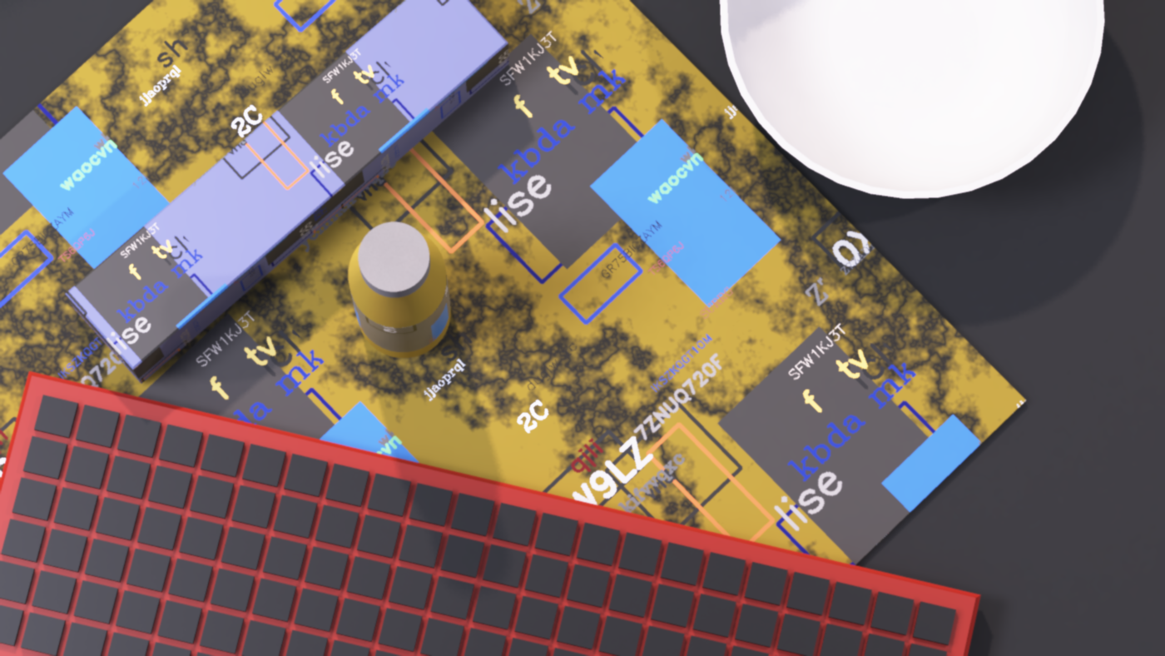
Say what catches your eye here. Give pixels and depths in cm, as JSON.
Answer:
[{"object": "bottle", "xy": [399, 290], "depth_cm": 167.2}]

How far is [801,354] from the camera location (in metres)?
1.793

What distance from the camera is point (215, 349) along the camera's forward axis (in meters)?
1.791

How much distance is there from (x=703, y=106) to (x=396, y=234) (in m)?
0.201

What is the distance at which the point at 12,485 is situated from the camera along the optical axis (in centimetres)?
176.4

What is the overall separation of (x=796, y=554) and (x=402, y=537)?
0.174 meters

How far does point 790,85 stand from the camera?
180.7 centimetres

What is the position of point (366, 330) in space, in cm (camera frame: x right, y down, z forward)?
(-9.5, 0.1, 176.1)

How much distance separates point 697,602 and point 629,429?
0.282 feet

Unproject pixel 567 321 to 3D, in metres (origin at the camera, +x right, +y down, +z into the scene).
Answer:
(-0.007, -0.003, 1.795)

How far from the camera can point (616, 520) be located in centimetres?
176.4

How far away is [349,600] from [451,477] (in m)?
0.071

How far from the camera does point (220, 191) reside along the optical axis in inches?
69.51

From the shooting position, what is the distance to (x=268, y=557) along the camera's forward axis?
175.6 cm

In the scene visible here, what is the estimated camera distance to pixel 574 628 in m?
1.752
